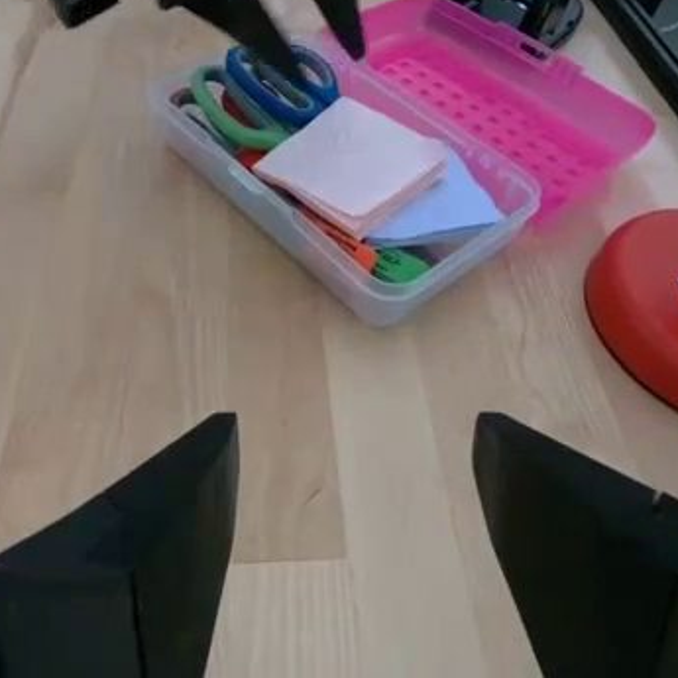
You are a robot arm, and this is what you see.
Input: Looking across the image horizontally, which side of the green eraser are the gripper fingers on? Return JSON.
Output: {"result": "left"}
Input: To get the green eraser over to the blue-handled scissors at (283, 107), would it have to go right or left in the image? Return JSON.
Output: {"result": "left"}
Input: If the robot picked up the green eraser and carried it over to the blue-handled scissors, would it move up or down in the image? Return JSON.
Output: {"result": "up"}
